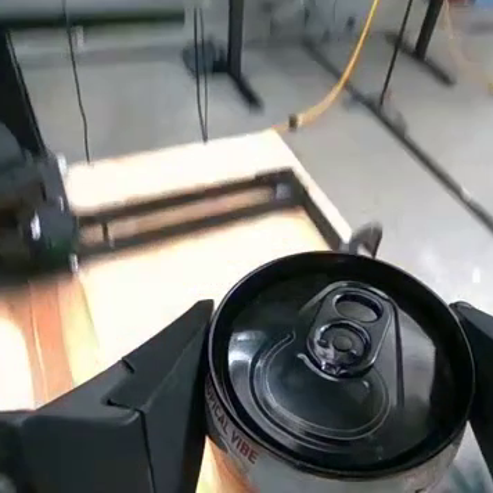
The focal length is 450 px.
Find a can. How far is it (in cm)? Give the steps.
Position in the image: (341, 377)
Endpoints: (209, 372), (474, 372)
Size in the image = 474 - 209 = 265 px
True size ≈ 5.3 cm
Distance from the camera = focal length * true size / size in the image = 450 * 5.3 / 265 = 9.0 cm
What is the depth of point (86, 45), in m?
2.69
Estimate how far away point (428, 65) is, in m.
3.16
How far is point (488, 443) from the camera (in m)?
0.09
